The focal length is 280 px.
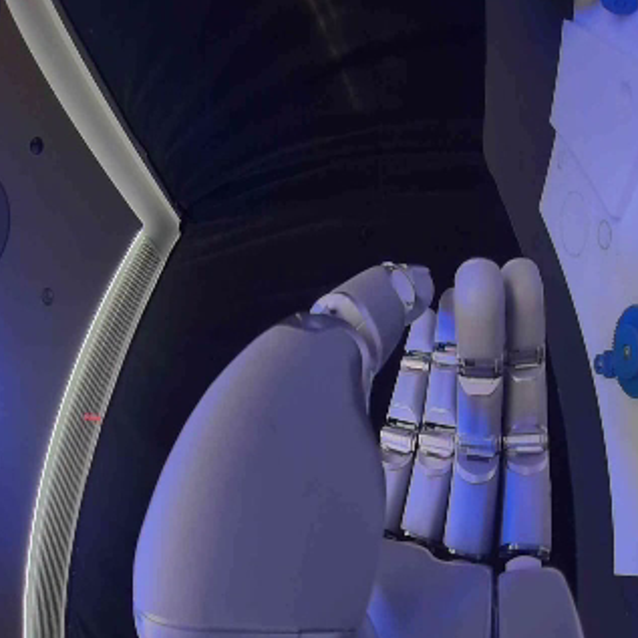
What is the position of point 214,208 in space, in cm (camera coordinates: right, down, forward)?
(-69.0, -59.8, 171.5)

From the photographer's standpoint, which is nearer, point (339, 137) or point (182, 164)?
point (339, 137)

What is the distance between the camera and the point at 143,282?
161.4 cm

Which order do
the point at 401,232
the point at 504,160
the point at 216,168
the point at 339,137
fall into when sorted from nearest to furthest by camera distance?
1. the point at 504,160
2. the point at 401,232
3. the point at 339,137
4. the point at 216,168

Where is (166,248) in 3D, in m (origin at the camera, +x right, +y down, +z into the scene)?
(-1.061, -0.419, 1.746)

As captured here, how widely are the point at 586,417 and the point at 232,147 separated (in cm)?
174.7

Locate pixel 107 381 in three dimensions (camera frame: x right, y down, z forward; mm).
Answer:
(-1280, 244, 1357)

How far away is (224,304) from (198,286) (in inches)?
11.50

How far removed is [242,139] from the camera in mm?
1422

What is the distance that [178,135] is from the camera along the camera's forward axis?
1513 millimetres

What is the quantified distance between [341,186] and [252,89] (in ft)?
2.083

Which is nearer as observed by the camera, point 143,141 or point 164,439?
point 164,439

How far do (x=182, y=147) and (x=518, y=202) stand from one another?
1.838 m

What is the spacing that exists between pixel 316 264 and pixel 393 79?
28.28 inches

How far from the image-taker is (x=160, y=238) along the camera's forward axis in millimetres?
1726

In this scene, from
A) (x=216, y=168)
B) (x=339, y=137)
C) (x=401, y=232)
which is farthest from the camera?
(x=216, y=168)

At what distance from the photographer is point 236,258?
1325 millimetres

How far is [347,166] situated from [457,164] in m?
0.487

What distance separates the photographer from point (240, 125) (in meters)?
1.370

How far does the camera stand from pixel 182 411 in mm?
1061

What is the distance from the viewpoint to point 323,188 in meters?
1.222

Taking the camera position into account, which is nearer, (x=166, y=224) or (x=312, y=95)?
(x=312, y=95)

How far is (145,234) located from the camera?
1656 millimetres
